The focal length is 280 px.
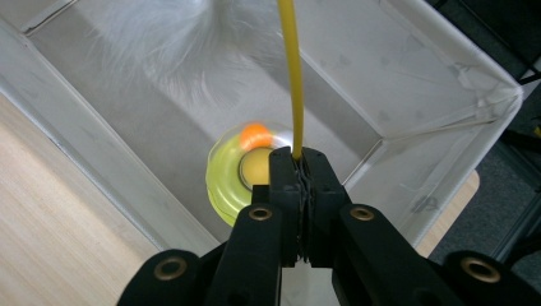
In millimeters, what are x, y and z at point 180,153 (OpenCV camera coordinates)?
(-119, 0, 371)

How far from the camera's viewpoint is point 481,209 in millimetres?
1208

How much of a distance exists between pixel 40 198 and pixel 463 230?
143.3cm

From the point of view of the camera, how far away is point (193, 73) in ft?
1.27

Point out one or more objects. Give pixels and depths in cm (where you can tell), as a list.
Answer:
- blurred white feather tuft (192, 38): 39.5 cm
- orange ball (255, 134)
- grey fabric bin (101, 166)
- thin yellow wand (291, 70)
- round yellow disc (223, 185)

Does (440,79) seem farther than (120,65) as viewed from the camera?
No

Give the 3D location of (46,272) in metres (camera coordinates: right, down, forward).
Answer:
(-0.272, 0.145, 0.336)

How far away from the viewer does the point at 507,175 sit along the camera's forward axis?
1248 mm

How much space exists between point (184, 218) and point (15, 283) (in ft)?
0.69

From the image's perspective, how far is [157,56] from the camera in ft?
1.27

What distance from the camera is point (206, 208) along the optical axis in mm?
364

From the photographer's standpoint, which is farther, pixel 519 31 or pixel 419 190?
pixel 519 31

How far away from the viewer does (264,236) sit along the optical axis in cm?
6.6

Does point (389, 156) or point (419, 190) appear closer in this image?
point (419, 190)

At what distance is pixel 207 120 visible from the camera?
0.38 meters

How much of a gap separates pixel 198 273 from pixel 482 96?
0.946 feet

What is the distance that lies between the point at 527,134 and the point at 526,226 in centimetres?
42.7

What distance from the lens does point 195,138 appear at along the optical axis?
37.6 cm
